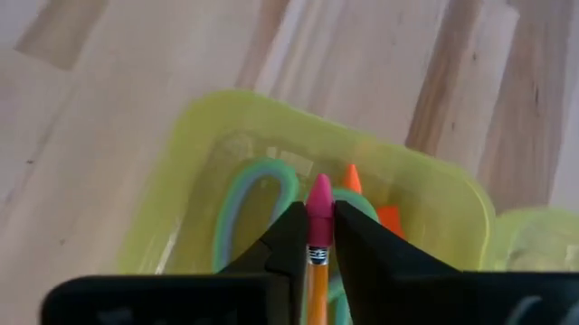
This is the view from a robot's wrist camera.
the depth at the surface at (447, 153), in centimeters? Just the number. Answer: 16
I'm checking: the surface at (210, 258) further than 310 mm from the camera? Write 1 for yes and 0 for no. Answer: 0
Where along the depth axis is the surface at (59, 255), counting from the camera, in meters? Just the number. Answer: 0.14
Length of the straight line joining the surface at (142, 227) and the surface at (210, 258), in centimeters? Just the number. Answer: 4
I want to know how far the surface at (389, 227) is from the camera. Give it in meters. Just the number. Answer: 0.15
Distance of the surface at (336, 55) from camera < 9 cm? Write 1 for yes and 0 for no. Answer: 0
